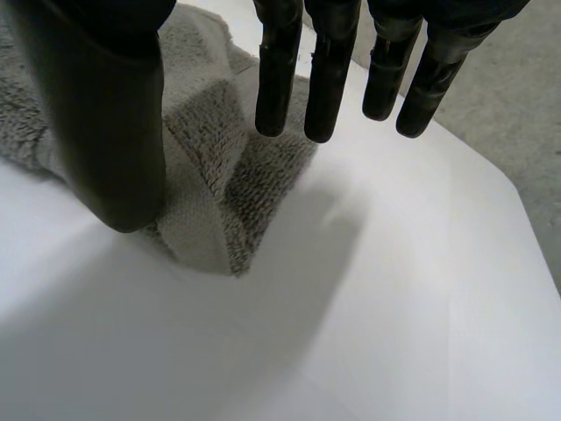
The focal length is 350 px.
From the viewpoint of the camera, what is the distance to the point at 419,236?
0.26 meters

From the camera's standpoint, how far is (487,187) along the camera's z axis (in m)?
0.45

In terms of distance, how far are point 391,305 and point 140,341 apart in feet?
0.43

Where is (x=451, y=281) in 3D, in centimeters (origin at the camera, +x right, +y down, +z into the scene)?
(12.2, 5.1, 23.9)

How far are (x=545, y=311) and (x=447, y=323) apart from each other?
0.15m

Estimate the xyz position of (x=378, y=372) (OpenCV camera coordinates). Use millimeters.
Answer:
(46, 75, 157)

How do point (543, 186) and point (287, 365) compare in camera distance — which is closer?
point (287, 365)

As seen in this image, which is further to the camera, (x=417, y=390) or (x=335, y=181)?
(x=335, y=181)

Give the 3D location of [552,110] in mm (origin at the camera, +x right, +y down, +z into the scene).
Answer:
(402, -141, 500)

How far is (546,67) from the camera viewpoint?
0.48m

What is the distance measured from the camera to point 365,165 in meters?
0.30

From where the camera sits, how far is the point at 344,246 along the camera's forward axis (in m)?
0.21

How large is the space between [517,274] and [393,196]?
5.54 inches

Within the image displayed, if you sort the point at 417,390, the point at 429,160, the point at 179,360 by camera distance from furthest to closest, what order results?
1. the point at 429,160
2. the point at 417,390
3. the point at 179,360

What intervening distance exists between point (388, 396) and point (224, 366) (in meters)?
0.08

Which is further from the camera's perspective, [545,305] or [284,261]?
[545,305]

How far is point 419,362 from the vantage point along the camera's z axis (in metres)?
0.17

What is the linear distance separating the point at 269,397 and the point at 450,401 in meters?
0.10

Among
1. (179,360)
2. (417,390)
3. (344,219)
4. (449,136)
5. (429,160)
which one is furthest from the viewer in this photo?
(449,136)

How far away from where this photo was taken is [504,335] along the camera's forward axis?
229mm

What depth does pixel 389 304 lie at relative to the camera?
191mm

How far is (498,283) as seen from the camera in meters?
0.27

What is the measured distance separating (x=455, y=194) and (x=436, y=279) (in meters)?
0.17
